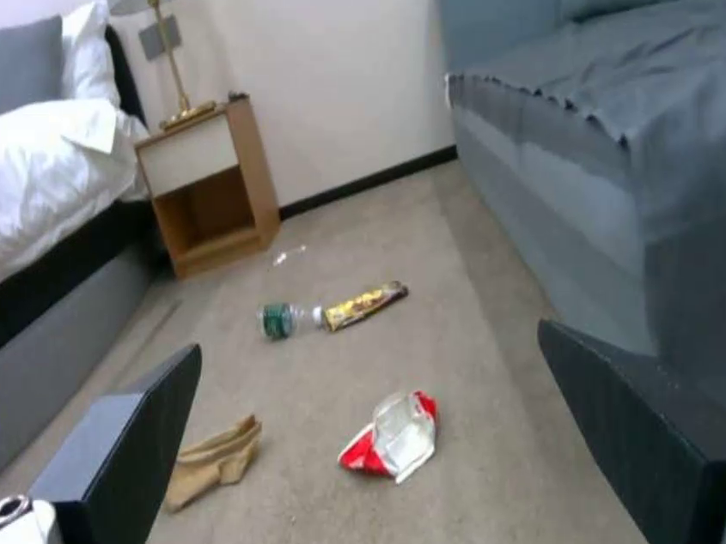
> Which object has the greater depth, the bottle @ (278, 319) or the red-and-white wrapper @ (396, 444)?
the bottle
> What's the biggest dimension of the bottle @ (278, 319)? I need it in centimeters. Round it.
~16 cm
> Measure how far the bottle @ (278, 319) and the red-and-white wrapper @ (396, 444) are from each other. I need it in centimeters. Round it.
~49 cm
